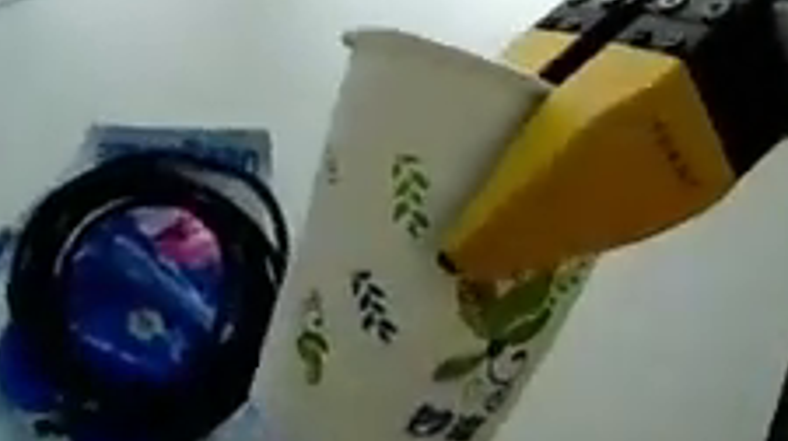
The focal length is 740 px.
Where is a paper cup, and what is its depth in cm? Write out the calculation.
Pixel: (397, 365)
Endpoints: (298, 235), (569, 307)
Apparent size = sqrt((569 - 298)^2 + (307 - 235)^2) = 280 px
True size: about 5.2 cm
Depth = focal length * true size / apparent size = 740 * 5.2 / 280 = 13.7 cm
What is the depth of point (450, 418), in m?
0.13
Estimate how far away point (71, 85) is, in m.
0.43
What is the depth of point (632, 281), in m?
0.33
